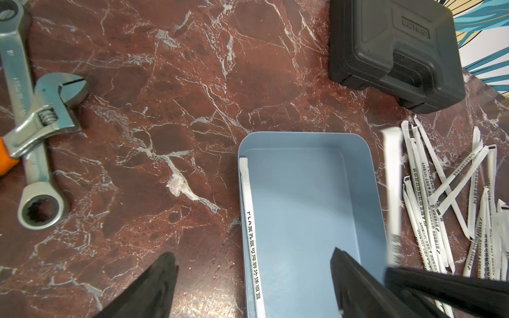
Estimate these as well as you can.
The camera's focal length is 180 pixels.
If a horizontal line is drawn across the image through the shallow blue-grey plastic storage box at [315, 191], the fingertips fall below it.
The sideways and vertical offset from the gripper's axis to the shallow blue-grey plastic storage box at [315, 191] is 8.6 cm right and 6.4 cm down.
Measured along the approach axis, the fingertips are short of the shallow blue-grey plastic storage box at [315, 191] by 14.1 cm.
